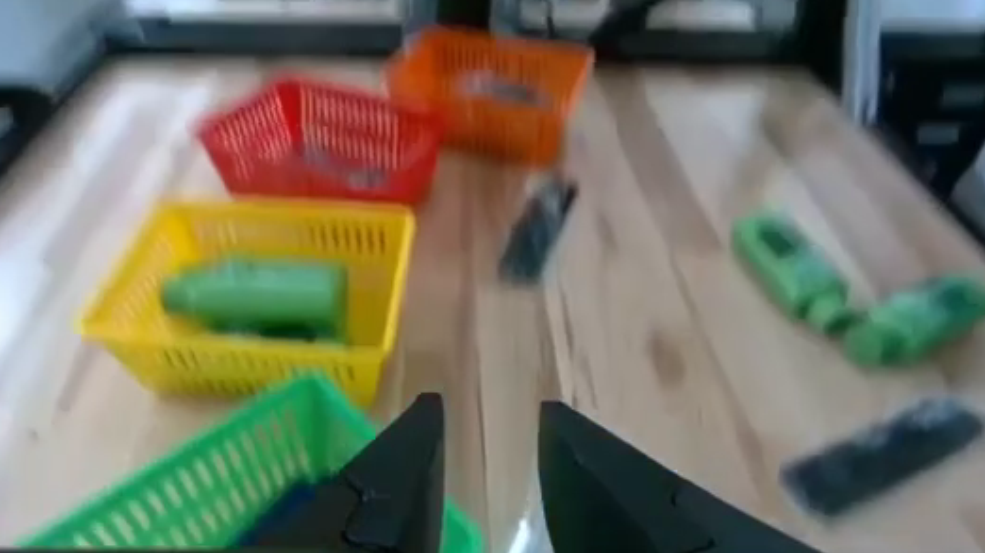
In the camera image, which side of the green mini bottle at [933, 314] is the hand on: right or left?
Left.
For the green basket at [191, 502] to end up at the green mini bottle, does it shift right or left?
Right.
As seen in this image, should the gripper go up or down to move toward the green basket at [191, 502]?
Down.
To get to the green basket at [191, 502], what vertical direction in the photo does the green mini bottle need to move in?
Down.
